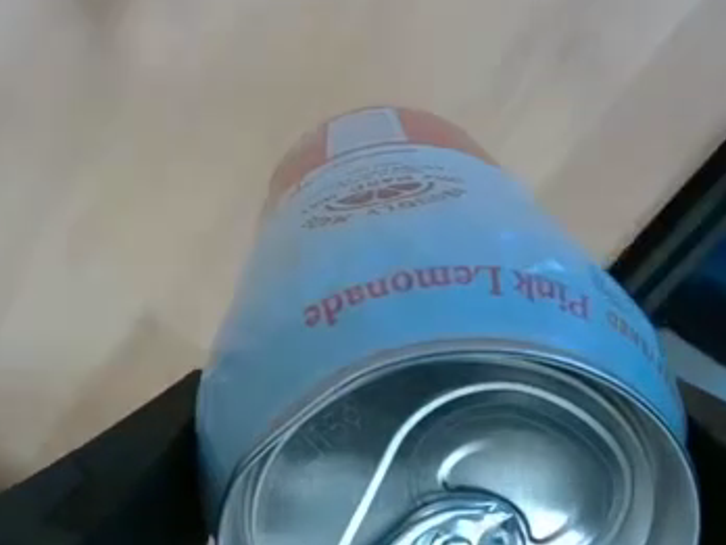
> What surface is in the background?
A pale beige, smooth surface
> Could you estimate how far the canned beverage near (449, 462) is from the camera?
The range from the camera to the canned beverage near (449, 462) is 84 millimetres.
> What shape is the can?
The can is a cylinder with a round, flat end.
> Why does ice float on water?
Ice floats because it is less dense than liquid water.
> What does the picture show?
A close view of a light blue Pink Lemonade can with its silver top toward the camera, over a pale beige surface.
